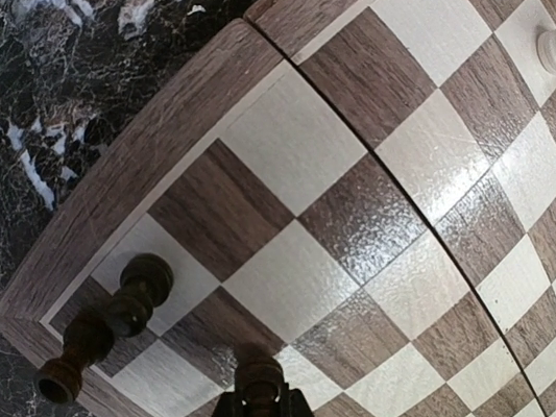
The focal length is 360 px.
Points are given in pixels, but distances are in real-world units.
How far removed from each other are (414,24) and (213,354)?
0.393 ft

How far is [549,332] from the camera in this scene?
119 mm

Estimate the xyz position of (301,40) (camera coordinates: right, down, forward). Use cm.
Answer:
(0.7, -4.5, 8.9)

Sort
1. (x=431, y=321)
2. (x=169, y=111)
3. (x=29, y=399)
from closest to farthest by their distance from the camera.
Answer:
(x=169, y=111)
(x=431, y=321)
(x=29, y=399)

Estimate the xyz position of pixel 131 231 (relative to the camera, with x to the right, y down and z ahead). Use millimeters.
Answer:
(-42, 7, 98)

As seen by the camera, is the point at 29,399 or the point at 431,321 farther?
the point at 29,399

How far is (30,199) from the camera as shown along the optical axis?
11.9 centimetres

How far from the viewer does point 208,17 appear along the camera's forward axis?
10.9 centimetres

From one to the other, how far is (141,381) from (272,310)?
0.057 meters

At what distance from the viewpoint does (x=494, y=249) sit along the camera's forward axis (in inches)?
4.21

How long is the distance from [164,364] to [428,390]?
0.100 meters

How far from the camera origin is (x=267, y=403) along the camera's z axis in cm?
8.1

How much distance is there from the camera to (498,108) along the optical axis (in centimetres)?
9.6

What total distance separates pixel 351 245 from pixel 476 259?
46mm

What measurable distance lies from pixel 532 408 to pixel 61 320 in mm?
217

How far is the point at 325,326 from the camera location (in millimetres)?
109

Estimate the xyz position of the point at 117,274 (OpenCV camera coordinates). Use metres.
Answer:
(-0.049, 0.020, 0.101)

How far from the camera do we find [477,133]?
97 mm

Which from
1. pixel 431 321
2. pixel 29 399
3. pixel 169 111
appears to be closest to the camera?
pixel 169 111

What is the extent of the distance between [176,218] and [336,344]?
0.065m

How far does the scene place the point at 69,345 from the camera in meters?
0.092

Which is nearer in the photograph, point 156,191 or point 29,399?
point 156,191
